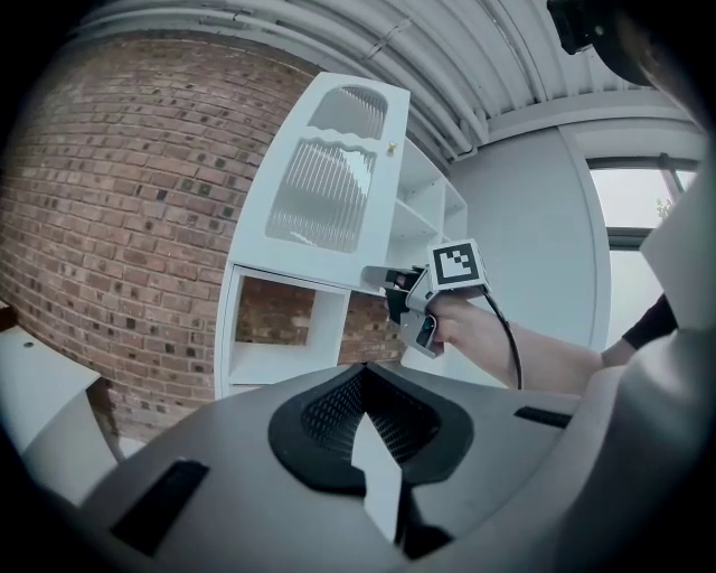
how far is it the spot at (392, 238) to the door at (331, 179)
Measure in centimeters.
52.2 cm
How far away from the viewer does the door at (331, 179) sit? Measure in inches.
14.4 in
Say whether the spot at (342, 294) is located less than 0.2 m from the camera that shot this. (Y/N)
N
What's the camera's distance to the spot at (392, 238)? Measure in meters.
0.834 m
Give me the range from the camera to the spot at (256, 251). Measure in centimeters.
30.1 cm
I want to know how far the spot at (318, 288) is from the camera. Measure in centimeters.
42.0 cm
